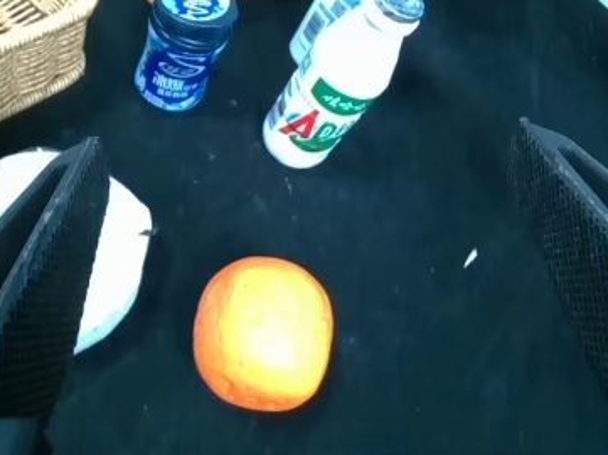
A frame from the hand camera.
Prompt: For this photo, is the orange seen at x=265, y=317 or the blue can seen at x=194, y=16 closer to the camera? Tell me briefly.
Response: It looks like the orange is nearer.

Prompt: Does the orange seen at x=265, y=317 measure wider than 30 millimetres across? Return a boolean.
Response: true

